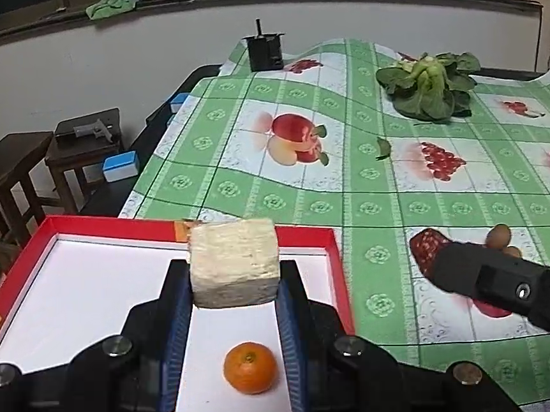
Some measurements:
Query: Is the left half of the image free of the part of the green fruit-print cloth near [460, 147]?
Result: yes
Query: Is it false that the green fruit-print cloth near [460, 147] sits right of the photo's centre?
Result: no
